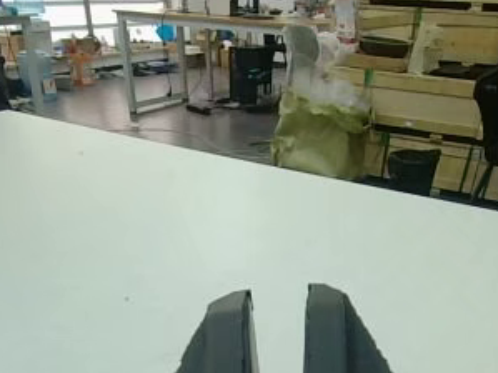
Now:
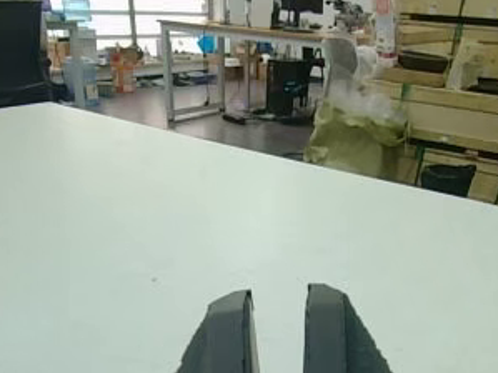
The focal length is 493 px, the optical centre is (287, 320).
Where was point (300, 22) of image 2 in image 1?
[260, 8]
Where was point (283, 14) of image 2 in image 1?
[242, 0]
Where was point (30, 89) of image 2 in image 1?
out of view
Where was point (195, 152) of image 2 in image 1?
[162, 158]
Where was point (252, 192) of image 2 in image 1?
[218, 199]
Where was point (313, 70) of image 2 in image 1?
[276, 56]
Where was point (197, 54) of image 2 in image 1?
[156, 42]
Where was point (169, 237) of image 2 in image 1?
[138, 252]
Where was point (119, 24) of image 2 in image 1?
[73, 14]
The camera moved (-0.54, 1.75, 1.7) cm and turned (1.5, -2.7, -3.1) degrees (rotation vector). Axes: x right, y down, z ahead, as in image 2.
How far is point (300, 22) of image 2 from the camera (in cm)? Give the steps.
Same point in image 1: (260, 8)
Lens distortion: small
Corrected for the turn = (260, 8) rotated by (-1.5, 2.7, 3.1) degrees = (300, 26)
Parallax in y = 26 − 22 = 4 px, too small to triangulate
Depth ≈ 368.5 cm
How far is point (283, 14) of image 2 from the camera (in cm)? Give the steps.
Same point in image 1: (242, 0)
Lens distortion: small
Corrected for the turn = (242, 0) rotated by (-1.5, 2.7, 3.1) degrees = (283, 17)
Parallax in y = 17 − 14 = 3 px, too small to triangulate
Depth ≈ 364.4 cm
